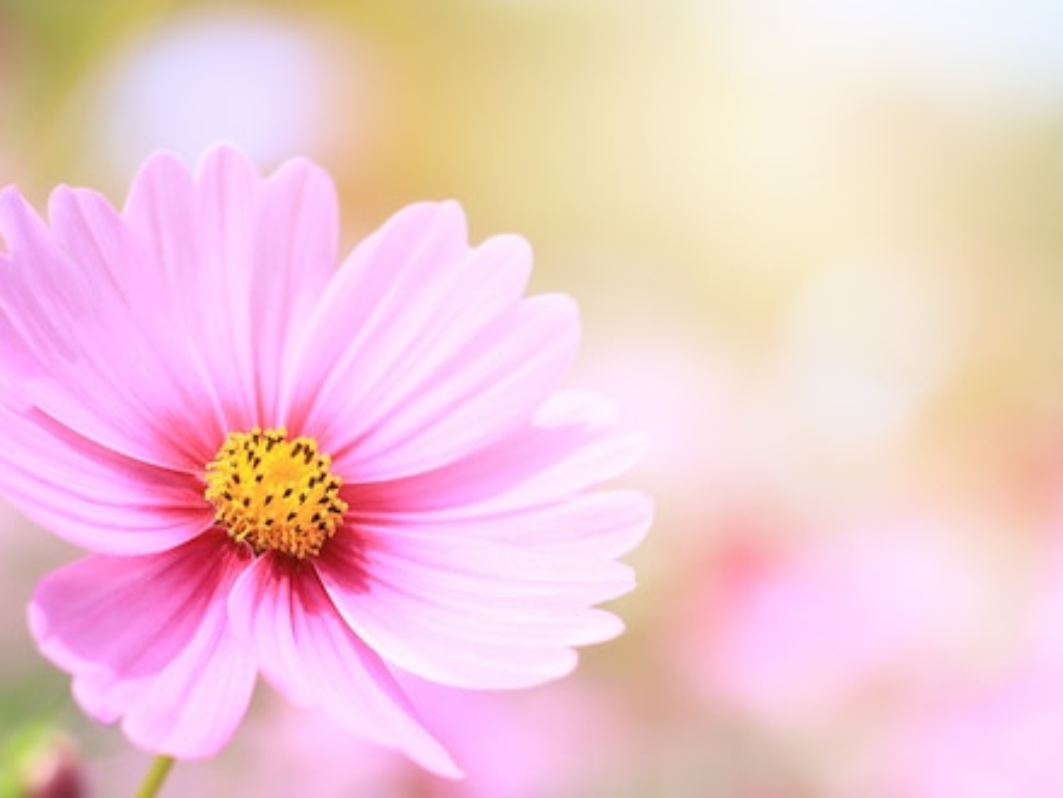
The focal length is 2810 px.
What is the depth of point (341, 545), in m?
0.288
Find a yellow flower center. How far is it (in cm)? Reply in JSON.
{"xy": [276, 492], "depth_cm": 27.9}
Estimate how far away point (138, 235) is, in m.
0.259
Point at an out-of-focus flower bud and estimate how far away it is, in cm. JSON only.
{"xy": [51, 784], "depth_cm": 31.2}
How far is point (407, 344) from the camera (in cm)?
27.6
